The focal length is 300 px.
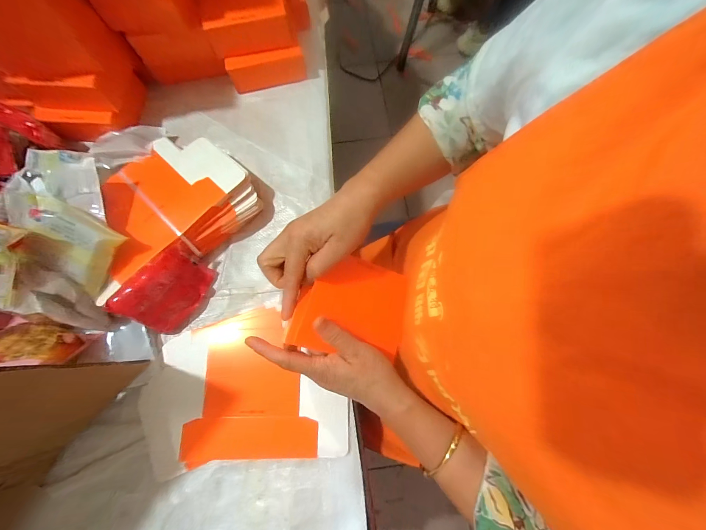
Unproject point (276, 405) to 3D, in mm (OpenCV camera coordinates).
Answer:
(-100, 183, 386)

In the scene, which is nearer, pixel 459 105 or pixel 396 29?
pixel 459 105

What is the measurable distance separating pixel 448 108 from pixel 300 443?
0.43m

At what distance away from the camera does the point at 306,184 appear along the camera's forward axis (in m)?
0.47

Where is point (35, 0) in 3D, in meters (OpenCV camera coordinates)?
(-0.351, -0.292, 0.327)

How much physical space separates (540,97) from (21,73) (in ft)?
2.02

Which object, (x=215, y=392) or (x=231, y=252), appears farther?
(x=231, y=252)

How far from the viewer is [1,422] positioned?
0.953 feet

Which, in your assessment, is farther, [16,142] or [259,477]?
[16,142]

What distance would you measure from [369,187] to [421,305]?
130 mm

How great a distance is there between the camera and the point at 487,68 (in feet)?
0.92

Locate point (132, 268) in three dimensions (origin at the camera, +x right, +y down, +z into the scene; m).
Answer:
(-0.275, 0.004, 0.370)

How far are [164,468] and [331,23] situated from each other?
1.62 m

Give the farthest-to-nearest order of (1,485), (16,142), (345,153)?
(345,153) > (16,142) > (1,485)

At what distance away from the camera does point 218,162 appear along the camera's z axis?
1.368 feet

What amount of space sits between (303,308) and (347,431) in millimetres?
192

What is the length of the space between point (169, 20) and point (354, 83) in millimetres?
972

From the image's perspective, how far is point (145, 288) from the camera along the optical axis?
1.175ft

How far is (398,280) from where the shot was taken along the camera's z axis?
366mm

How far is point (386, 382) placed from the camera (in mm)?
298

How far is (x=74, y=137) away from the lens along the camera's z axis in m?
0.47

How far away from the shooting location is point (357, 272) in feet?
1.11

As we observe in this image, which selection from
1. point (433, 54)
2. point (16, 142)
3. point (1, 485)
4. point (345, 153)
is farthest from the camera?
point (433, 54)
